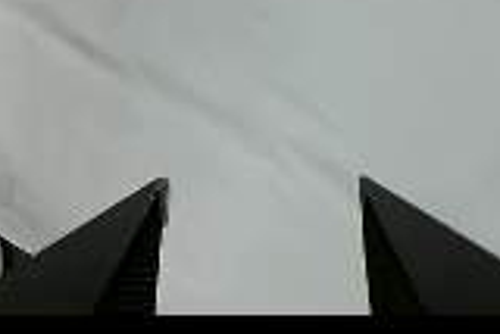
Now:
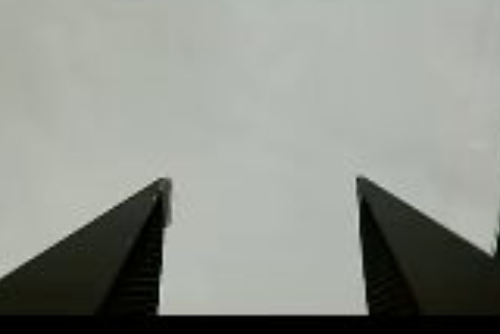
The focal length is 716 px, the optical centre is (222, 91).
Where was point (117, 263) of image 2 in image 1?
on the gripper
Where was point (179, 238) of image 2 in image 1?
[327, 272]
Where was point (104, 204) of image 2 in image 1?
[258, 231]
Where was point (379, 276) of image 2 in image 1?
on the gripper
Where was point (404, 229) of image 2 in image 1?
on the gripper
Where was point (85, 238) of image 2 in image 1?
on the gripper
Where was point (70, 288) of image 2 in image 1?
on the gripper
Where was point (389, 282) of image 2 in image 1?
on the gripper
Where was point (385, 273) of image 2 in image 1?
on the gripper
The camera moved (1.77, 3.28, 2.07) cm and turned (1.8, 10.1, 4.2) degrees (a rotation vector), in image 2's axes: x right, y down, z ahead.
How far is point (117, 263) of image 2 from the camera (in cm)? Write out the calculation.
Same point in image 1: it moves with the camera, so can't triangulate
Estimated depth ≈ 12.6 cm
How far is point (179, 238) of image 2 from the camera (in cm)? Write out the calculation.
Same point in image 1: (327, 272)
Lens distortion: small
Without the rotation = (327, 272) rotated by (-1.8, -10.1, -4.2) degrees = (214, 290)
Disparity in y = 290 - 238 = 52 px
Pixels from centre = 290 - 91 = 199 px
Depth = (focal length × move down - pixels from centre × move ahead) / disparity = (716 × 3.28 - 199 × 2.07) / 52 = (2348.48 - 411.93) / 52 = 1936.55 / 52 = 37.2 cm
